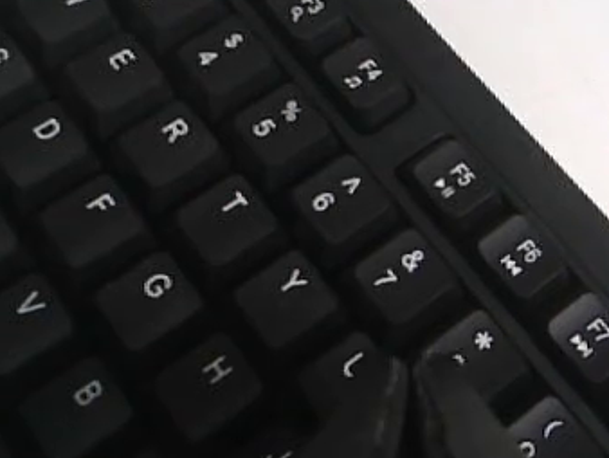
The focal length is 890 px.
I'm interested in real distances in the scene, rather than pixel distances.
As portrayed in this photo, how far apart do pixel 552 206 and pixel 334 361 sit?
5.0 centimetres

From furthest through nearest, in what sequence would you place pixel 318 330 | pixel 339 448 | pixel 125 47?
pixel 125 47 → pixel 318 330 → pixel 339 448

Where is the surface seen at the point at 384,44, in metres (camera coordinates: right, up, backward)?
(0.016, 0.037, -0.176)

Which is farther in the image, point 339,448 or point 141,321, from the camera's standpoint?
point 141,321

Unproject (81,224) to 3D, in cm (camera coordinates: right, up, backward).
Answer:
(-3.9, 0.1, -16.3)

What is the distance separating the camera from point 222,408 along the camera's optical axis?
15.0 centimetres

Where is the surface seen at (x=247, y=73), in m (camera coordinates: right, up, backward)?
(-0.011, 0.030, -0.173)

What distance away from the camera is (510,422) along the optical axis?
0.479 feet

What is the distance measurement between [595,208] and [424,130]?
0.036 metres

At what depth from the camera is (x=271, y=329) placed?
0.154 metres

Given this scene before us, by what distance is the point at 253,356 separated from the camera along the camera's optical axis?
15.4 cm

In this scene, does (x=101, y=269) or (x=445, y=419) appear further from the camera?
(x=101, y=269)

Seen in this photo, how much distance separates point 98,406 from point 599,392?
8.3 cm

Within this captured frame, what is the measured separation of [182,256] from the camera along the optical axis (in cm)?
16.3

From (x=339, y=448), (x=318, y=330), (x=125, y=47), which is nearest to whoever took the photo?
(x=339, y=448)

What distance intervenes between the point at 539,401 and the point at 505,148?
0.048 meters

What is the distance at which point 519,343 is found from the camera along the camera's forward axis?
151 mm

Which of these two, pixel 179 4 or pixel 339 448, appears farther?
pixel 179 4

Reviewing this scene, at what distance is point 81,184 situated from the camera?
0.548 ft

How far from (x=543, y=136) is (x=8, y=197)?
109 millimetres

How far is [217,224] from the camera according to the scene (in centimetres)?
16.2

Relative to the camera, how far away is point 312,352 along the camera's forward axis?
154 millimetres

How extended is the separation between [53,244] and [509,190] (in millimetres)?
83
